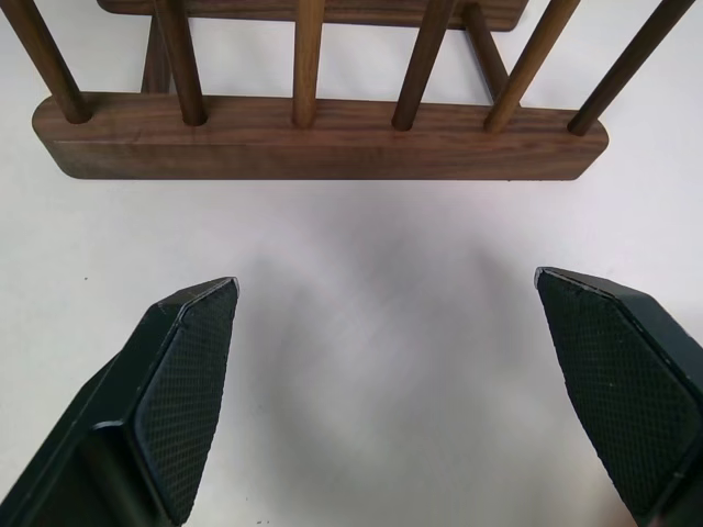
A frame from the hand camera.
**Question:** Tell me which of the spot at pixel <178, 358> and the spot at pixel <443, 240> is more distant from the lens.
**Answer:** spot at pixel <443, 240>

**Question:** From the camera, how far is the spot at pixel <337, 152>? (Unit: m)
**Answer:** 0.153

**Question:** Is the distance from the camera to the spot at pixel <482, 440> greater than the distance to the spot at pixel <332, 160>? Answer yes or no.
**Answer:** no

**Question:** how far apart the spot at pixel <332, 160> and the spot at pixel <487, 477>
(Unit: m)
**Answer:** 0.113

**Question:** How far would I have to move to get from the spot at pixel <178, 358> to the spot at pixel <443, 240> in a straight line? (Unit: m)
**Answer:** 0.112

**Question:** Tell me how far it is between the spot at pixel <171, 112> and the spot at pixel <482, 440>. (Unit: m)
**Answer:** 0.144

